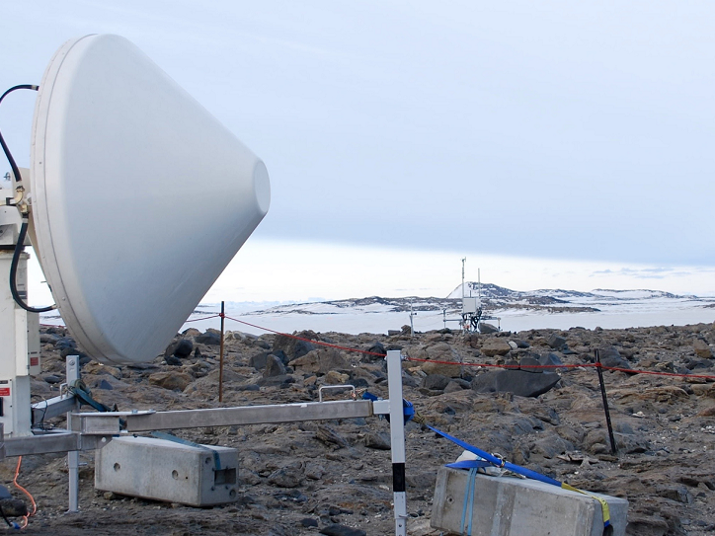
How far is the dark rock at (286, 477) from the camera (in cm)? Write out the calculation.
Edge pixels: (268, 479), (303, 475)
True span ≈ 31.4 cm
Span in pixels = √((303 - 268)² + (479 - 475)²) = 35 px
Focal length ≈ 830 px
Distance = focal length · true span / span in pixels = 830 · 31.4 / 35 = 744.6 cm
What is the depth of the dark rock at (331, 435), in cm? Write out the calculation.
Edge pixels: (317, 426), (348, 445)
True span ≈ 37.9 cm
Span in pixels = √((348 - 317)² + (445 - 426)²) = 36 px
Distance = focal length · true span / span in pixels = 830 · 37.9 / 36 = 873.8 cm
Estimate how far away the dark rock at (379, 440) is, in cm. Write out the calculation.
Edge pixels: (364, 440), (390, 440)
True span ≈ 26.9 cm
Span in pixels = 390 - 364 = 26 px
Distance = focal length · true span / span in pixels = 830 · 26.9 / 26 = 858.7 cm
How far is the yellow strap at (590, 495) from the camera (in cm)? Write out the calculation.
Edge pixels: (563, 482), (610, 524)
True span ≈ 37.7 cm
Span in pixels = √((610 - 563)² + (524 - 482)²) = 63 px
Distance = focal length · true span / span in pixels = 830 · 37.7 / 63 = 496.7 cm
